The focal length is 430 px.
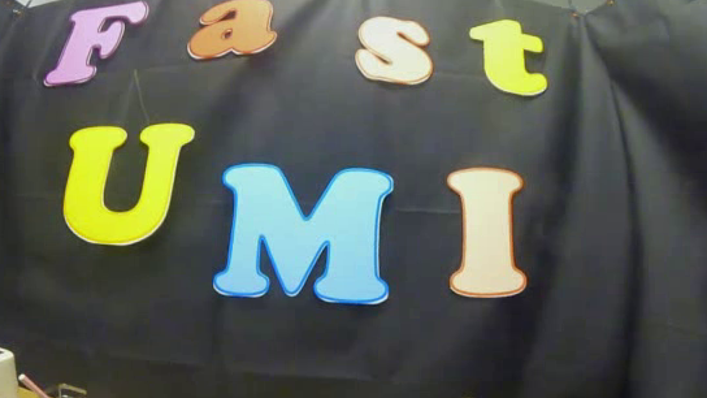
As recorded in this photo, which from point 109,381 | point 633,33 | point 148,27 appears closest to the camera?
point 109,381

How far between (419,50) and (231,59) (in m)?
0.466

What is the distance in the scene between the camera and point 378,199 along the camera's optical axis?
2.822 ft

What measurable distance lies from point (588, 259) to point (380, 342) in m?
0.504

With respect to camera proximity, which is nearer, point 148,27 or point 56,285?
point 56,285

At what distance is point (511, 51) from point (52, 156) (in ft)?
4.018

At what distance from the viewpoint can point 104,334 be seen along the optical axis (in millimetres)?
751

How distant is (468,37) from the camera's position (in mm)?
1020

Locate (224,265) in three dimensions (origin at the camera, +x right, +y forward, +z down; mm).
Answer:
(-265, 810, 152)

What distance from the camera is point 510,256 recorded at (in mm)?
838

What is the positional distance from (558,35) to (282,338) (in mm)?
1170

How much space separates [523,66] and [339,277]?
774mm

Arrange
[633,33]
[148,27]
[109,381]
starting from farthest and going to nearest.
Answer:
[148,27], [633,33], [109,381]

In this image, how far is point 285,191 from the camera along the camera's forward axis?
85.4 cm

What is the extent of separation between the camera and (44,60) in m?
0.927

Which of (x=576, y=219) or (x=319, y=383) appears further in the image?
(x=576, y=219)

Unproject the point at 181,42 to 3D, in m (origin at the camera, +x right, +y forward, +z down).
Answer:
(-0.439, 0.971, -0.488)

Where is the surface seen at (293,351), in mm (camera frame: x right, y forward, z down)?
(-119, 769, 343)

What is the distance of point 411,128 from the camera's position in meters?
0.917

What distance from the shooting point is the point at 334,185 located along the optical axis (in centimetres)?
86.4

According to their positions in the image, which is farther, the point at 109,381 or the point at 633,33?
the point at 633,33

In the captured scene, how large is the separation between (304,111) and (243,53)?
25.5cm

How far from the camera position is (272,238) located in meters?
0.824
